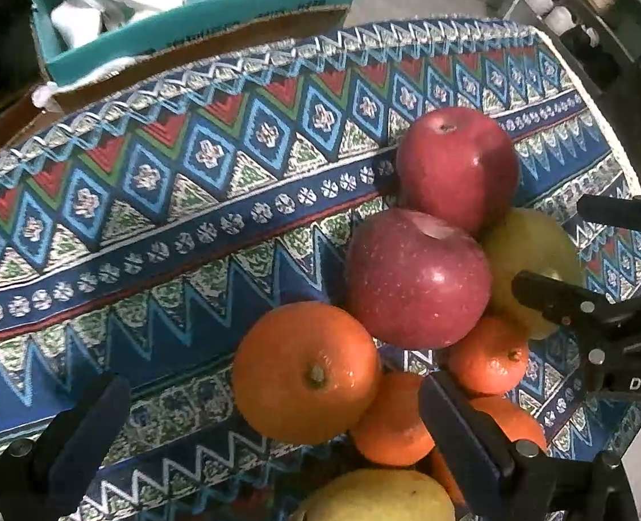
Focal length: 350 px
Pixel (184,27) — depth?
250 mm.

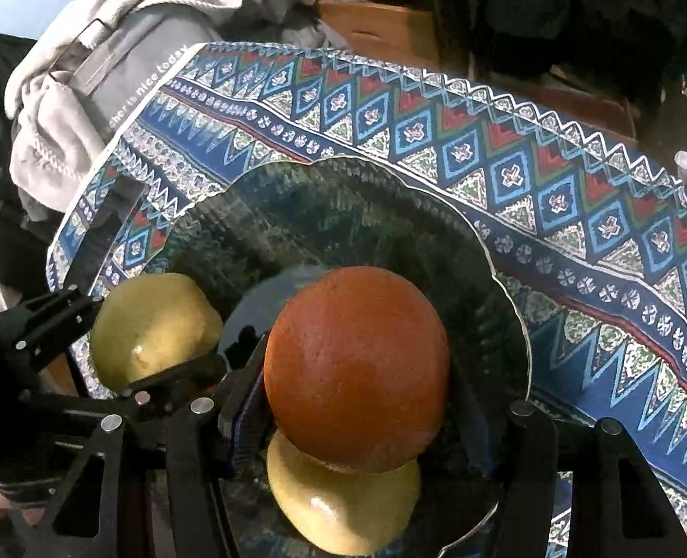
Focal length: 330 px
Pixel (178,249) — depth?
211 mm.

